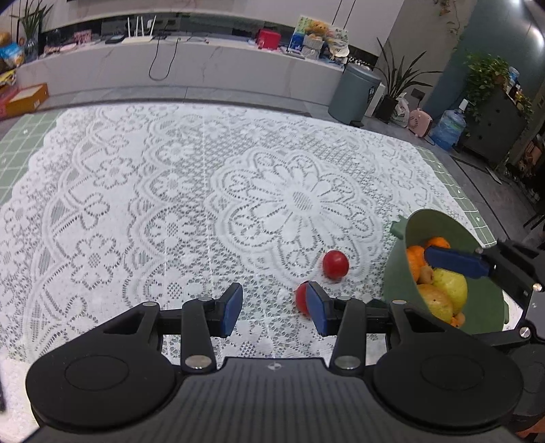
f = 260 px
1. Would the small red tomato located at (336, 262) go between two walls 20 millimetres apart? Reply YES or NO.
NO
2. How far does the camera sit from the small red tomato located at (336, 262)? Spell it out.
Two hundred seventy-seven millimetres
